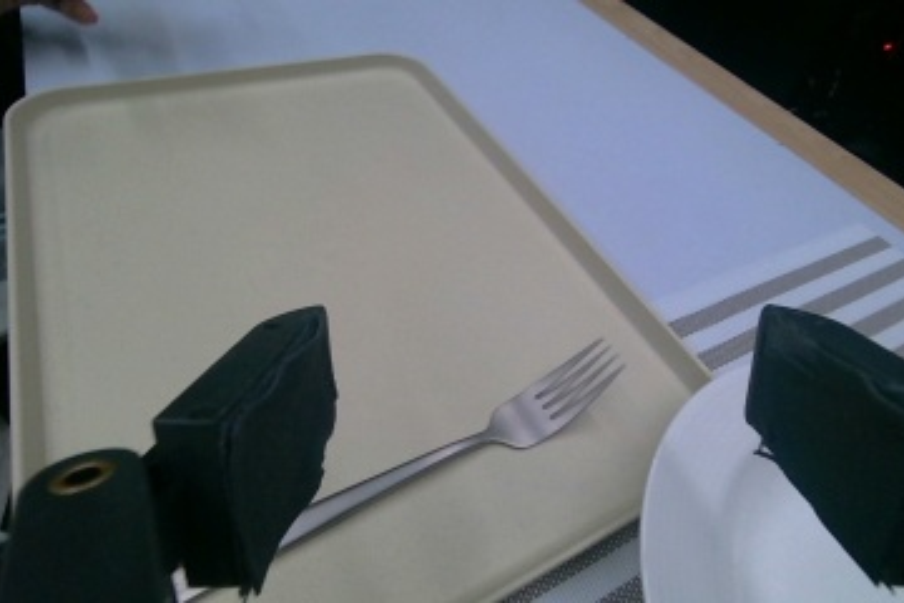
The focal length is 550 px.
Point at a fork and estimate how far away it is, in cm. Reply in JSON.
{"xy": [513, 425], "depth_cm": 23.7}
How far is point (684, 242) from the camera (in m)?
0.343
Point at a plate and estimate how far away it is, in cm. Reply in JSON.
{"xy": [737, 528], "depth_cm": 20.4}
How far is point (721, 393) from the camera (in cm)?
22.5
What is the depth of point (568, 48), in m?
0.518
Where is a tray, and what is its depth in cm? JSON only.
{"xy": [272, 189], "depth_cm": 32.1}
